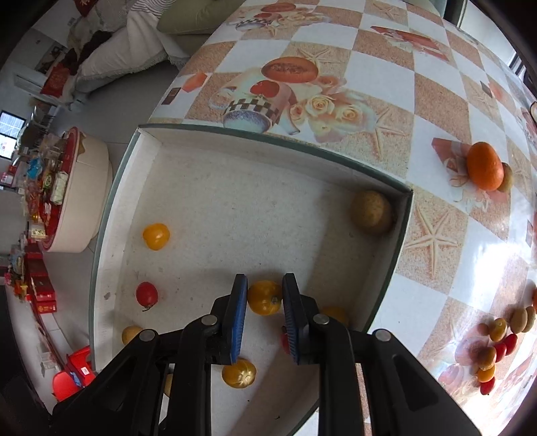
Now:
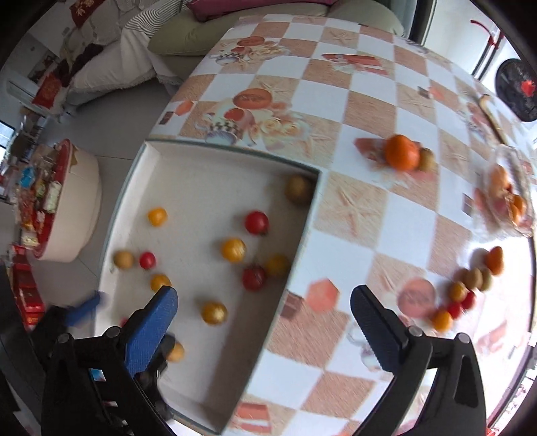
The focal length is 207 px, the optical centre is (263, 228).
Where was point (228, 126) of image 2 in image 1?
[256, 104]
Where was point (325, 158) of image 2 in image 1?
[399, 162]
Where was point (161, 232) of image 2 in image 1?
[164, 257]
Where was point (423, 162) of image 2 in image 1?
[504, 181]
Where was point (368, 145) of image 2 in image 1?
[447, 149]
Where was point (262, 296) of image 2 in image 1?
hidden
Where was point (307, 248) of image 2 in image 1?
hidden
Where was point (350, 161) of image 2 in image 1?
[429, 169]
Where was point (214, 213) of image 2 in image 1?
[239, 235]
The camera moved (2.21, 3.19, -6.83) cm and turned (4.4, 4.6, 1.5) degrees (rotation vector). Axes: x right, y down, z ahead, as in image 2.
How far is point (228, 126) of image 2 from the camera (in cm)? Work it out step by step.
Same point in image 1: (256, 104)
Lens distortion: too large to triangulate
Estimated depth ≈ 22.5 cm
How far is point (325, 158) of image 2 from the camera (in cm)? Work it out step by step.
Same point in image 1: (399, 162)
Lens distortion: too large to triangulate
Estimated depth ≈ 19.7 cm
